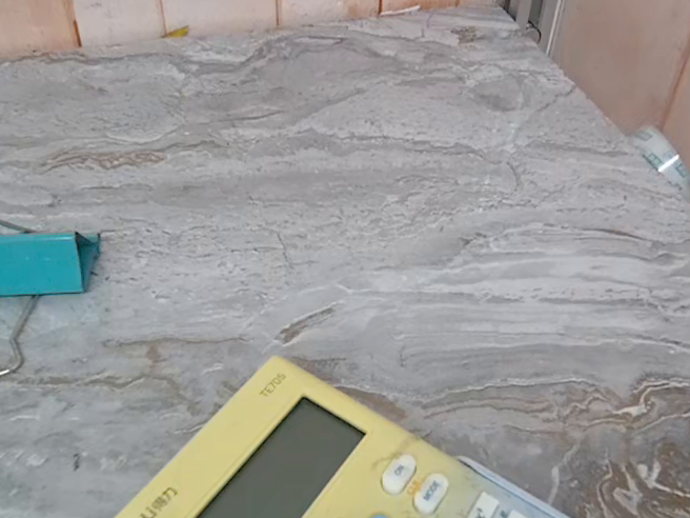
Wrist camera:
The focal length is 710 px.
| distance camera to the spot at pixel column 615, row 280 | 280mm |
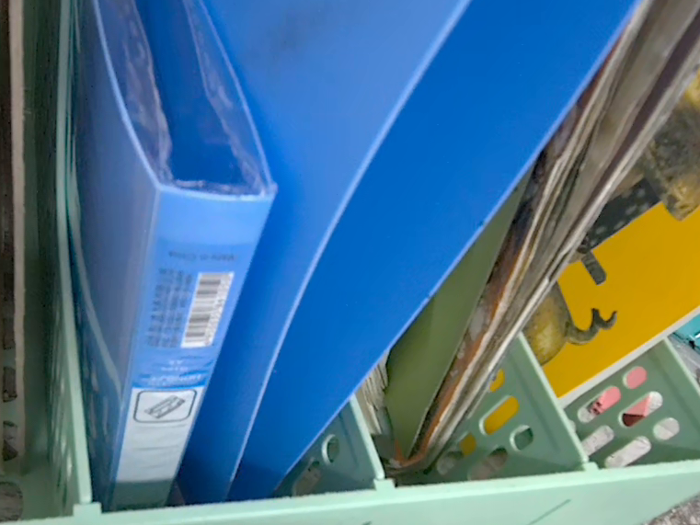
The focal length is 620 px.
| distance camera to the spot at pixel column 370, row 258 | 135mm |
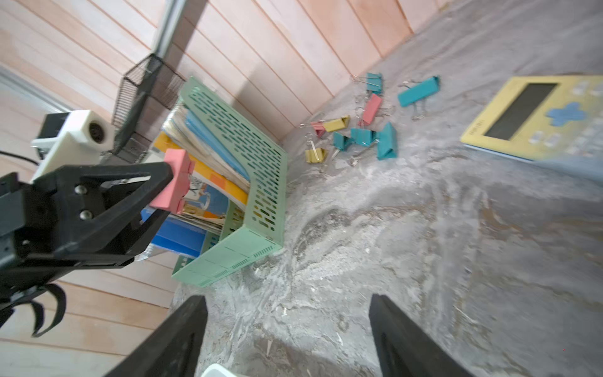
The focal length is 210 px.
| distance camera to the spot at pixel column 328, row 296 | 280mm |
